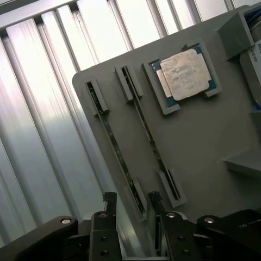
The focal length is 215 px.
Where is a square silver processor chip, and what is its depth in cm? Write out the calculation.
Pixel: (185, 73)
Opposite edges: (176, 54), (192, 96)
Span in pixels = √((192 - 176)² + (96 - 54)²) = 45 px
Real span ≈ 4.4 cm
Distance from the camera = focal length × real span / span in pixels = 215 × 4.4 / 45 = 21.0 cm
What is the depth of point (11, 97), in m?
0.228
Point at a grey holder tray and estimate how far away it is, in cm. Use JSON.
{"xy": [209, 135], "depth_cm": 22.5}
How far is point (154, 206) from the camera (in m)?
0.123
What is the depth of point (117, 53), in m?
0.229
